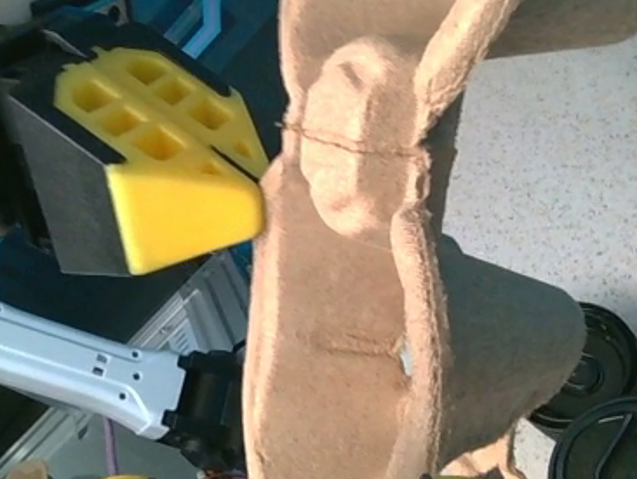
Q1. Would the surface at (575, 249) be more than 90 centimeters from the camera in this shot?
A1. no

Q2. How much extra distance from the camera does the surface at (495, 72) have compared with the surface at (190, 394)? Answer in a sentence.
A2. The surface at (495, 72) is farther by 20.5 centimeters.

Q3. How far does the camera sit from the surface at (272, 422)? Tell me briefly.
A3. Somewhere near 17.1 centimeters.

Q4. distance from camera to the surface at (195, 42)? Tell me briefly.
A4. Roughly 73.5 centimeters.

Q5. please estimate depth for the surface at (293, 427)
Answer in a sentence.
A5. It's about 17.1 centimeters away.

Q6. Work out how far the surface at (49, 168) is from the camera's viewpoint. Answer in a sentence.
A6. That's 17.3 centimeters.

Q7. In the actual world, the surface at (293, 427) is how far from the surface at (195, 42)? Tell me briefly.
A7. Best guess: 63.4 centimeters.

